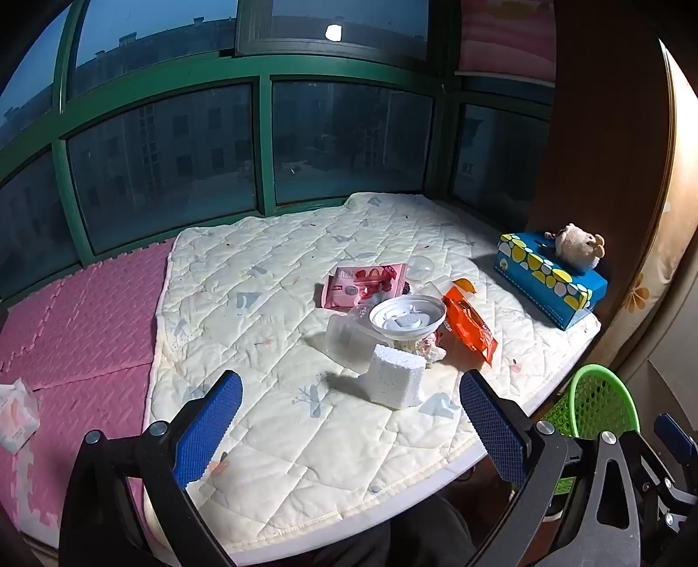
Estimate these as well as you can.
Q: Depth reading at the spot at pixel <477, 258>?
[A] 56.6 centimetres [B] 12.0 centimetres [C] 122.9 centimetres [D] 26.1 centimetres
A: A
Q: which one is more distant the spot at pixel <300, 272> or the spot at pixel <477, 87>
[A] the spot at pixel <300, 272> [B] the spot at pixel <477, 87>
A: B
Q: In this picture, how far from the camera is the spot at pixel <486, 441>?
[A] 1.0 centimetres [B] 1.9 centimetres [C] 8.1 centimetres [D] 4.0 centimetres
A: C
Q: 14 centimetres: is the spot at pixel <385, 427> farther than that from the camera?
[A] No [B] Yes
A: B
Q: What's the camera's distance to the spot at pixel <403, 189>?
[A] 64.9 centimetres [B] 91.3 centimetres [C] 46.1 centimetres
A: B
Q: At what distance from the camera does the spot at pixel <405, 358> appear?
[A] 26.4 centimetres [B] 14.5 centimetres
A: A
